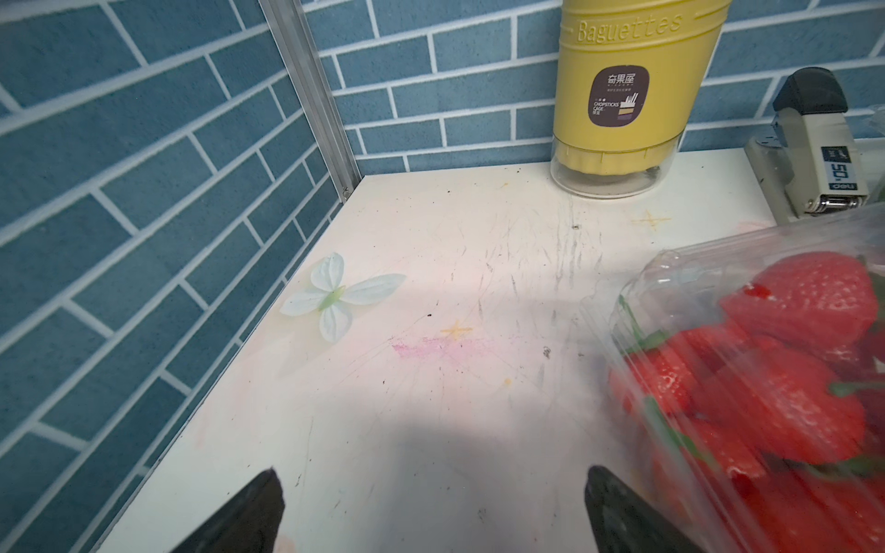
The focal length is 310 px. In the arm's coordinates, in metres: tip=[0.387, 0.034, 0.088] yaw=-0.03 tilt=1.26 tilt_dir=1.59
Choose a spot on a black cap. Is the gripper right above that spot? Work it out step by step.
Black cap: at (800, 95)
Spot straight below the gripper: (458, 528)
Gap right in the picture ≈ 0.287 m
Gap up in the picture ≈ 0.240 m
Picture right, in the arm's axes = (cos(yaw), sin(yaw)) = (cos(-0.03), sin(-0.03)) = (1.000, -0.030)
Picture up, in the arm's axes = (-sin(yaw), cos(yaw)) = (0.030, 1.000)
Move = gap right * picture right + gap up * picture up = 0.287 * (1.000, -0.030) + 0.240 * (0.030, 1.000) = (0.294, 0.231) m
Target = tip + move = (0.387, 0.034) + (0.294, 0.231) = (0.681, 0.265) m
Distance to move = sqrt(0.294^2 + 0.231^2) = 0.374 m
Lined up (within 0.02 m)? 0.374 >= 0.02, so no
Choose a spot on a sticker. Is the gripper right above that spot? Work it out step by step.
Sticker: at (619, 89)
Spot straight below the gripper: (458, 528)
Gap right in the picture ≈ 0.144 m
Gap up in the picture ≈ 0.230 m
Picture right, in the arm's axes = (cos(yaw), sin(yaw)) = (cos(-0.03), sin(-0.03)) = (1.000, -0.030)
Picture up, in the arm's axes = (-sin(yaw), cos(yaw)) = (0.030, 1.000)
Move = gap right * picture right + gap up * picture up = 0.144 * (1.000, -0.030) + 0.230 * (0.030, 1.000) = (0.151, 0.226) m
Target = tip + move = (0.387, 0.034) + (0.151, 0.226) = (0.538, 0.260) m
Distance to move = sqrt(0.151^2 + 0.226^2) = 0.272 m
Lined up (within 0.02 m)? 0.272 >= 0.02, so no
